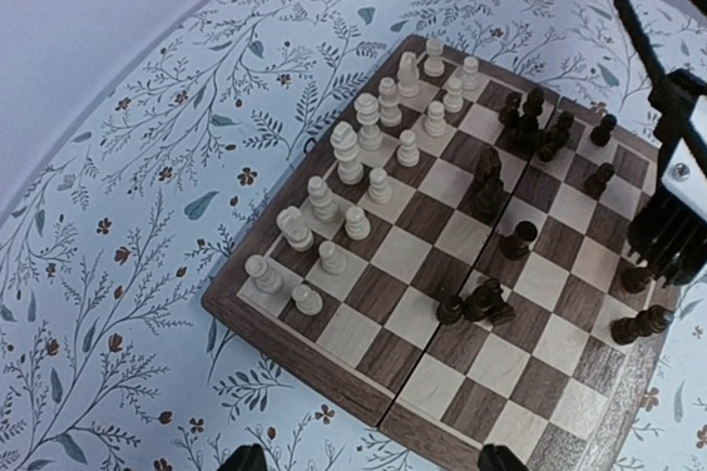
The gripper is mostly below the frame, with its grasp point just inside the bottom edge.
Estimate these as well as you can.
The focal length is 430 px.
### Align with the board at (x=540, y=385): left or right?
right

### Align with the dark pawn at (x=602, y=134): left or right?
right

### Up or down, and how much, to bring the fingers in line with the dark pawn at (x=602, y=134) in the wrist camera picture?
up: 0.044 m

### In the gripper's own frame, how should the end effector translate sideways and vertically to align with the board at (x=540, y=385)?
right: 0.101 m, down: 0.087 m

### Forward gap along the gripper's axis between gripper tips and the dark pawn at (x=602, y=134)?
0.234 m

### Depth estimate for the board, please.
0.235 m

